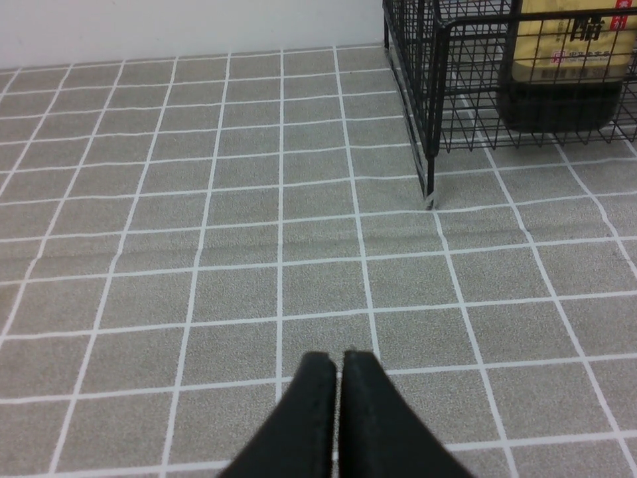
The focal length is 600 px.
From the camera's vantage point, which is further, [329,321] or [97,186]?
[97,186]

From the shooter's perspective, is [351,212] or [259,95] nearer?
[351,212]

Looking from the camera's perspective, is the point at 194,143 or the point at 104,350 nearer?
the point at 104,350

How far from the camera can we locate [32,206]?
403 mm

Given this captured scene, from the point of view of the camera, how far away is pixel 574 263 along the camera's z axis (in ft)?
1.094

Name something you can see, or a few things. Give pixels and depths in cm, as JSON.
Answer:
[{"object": "rack", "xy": [433, 133], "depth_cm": 34.5}, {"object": "broad bottle", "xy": [562, 79], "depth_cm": 33.5}]

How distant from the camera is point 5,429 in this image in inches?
10.86

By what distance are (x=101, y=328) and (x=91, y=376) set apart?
3.1 cm

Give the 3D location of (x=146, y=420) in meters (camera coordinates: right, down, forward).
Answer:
(-0.078, 0.083, 0.275)

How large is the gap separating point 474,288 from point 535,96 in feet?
0.384

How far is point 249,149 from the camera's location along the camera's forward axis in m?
0.445

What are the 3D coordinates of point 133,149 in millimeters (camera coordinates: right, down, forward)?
(-139, -67, 453)

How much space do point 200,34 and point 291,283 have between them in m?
0.322

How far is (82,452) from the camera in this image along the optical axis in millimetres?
265

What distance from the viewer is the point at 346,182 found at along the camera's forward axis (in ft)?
1.326

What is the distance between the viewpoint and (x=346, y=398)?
0.096 meters

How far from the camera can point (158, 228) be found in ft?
1.245
